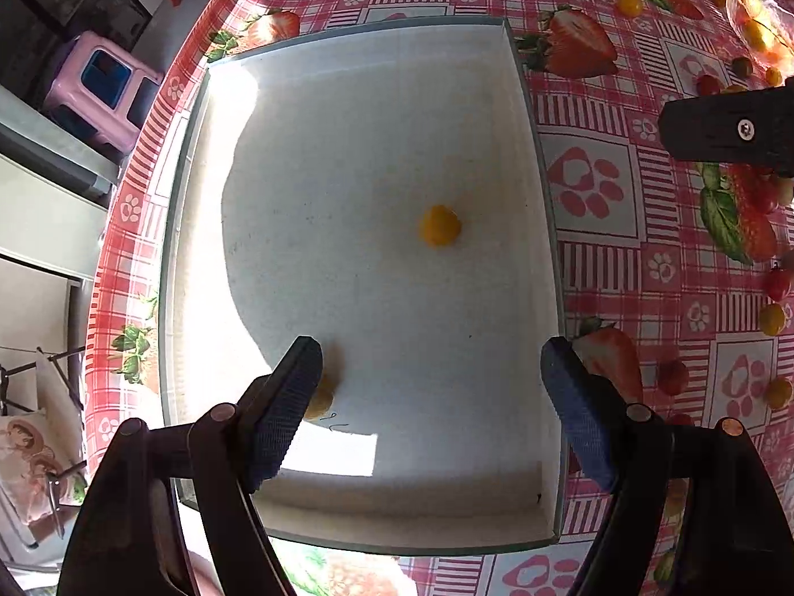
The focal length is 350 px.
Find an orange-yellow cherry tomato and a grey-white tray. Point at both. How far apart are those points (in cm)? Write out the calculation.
Orange-yellow cherry tomato: pixel (440, 225), depth ≈ 17.0 cm
Grey-white tray: pixel (527, 134), depth ≈ 17.4 cm
Offset across the image ≈ 6.8 cm
Depth offset = 17.4 − 17.0 = 0.4 cm
Total distance = √(offset across the image² + depth offset²) = √(6.8² + 0.4²) = 6.8 cm
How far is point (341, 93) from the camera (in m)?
0.214
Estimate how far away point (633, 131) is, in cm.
19.6
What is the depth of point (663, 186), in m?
0.185
